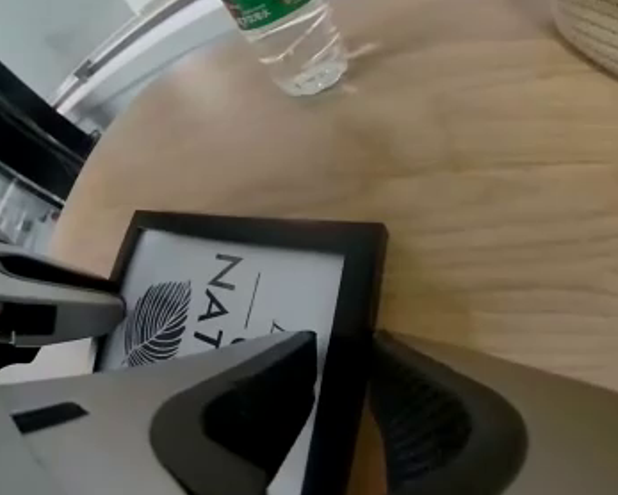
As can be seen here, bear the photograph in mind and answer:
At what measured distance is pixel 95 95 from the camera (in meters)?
1.207

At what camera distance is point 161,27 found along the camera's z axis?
96.9 centimetres

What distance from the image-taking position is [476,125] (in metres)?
0.129

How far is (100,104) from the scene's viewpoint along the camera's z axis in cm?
127.3

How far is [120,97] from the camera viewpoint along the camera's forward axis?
1.206 meters

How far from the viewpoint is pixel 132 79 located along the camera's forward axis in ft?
3.509

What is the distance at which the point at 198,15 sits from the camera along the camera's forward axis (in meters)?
0.766
